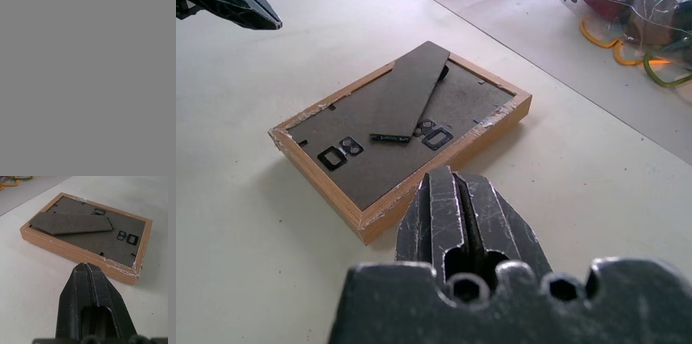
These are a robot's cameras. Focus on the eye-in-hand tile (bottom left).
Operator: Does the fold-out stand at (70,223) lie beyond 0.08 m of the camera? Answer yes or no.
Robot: yes
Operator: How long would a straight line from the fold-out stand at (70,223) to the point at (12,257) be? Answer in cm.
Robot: 9.0 cm
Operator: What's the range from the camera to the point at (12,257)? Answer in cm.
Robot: 17.4 cm
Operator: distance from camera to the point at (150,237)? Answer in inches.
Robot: 9.0 in
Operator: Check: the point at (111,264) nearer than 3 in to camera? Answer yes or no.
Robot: no
